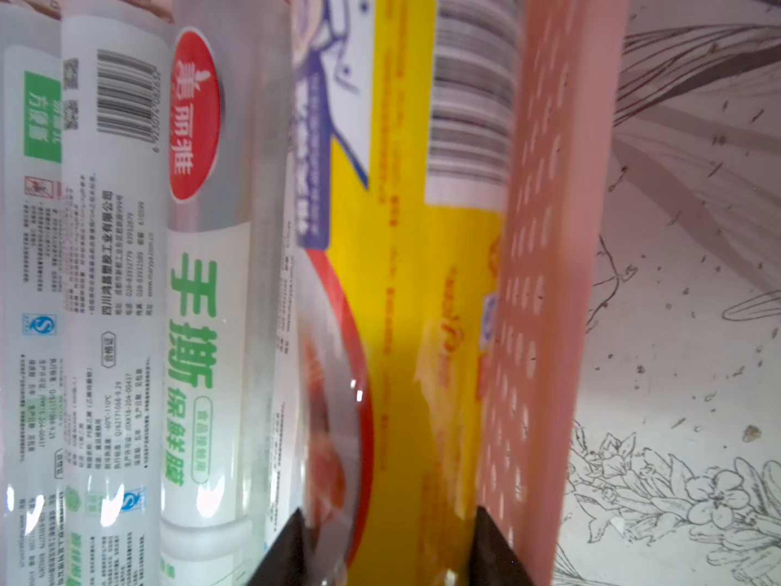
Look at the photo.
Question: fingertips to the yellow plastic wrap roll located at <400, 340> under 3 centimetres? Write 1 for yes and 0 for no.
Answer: 0

